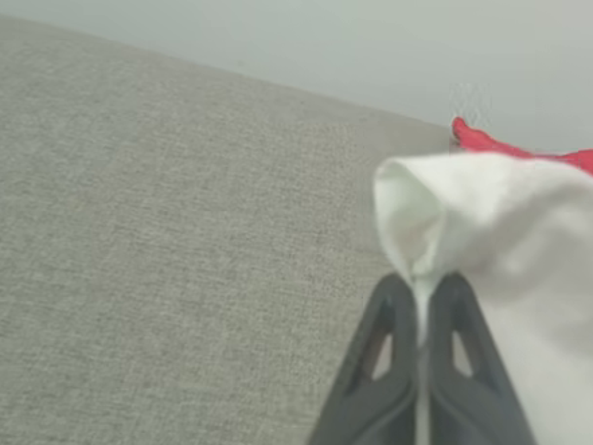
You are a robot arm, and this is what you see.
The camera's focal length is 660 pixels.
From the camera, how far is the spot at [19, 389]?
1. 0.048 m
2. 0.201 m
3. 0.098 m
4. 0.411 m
2
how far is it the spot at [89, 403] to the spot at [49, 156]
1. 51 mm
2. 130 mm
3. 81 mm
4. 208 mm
2
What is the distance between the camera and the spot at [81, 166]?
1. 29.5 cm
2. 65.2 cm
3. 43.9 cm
1
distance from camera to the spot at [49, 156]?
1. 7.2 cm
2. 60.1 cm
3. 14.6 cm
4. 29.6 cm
4
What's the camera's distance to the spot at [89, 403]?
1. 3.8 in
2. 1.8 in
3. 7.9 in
3
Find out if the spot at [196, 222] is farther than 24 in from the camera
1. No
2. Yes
1
